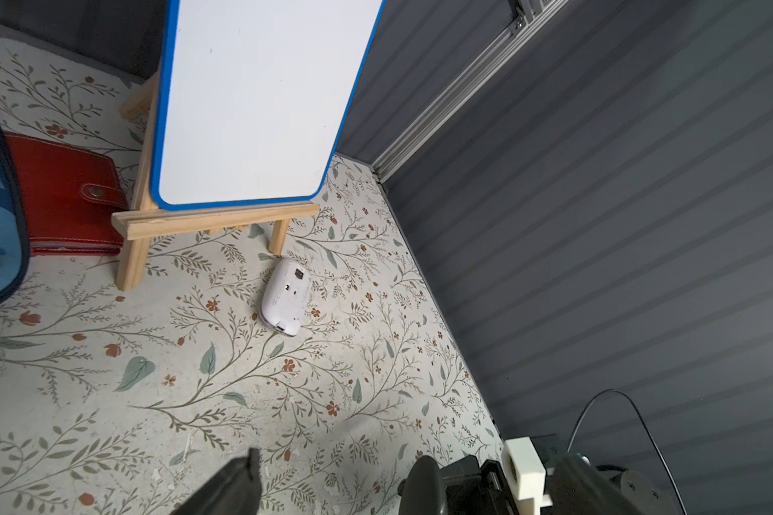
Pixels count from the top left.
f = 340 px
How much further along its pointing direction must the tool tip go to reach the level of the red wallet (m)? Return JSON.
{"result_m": 0.237}
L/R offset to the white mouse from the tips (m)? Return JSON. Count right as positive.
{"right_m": -0.141}
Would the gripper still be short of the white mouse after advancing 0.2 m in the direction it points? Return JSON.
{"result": true}
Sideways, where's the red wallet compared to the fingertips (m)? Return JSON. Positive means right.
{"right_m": -0.291}
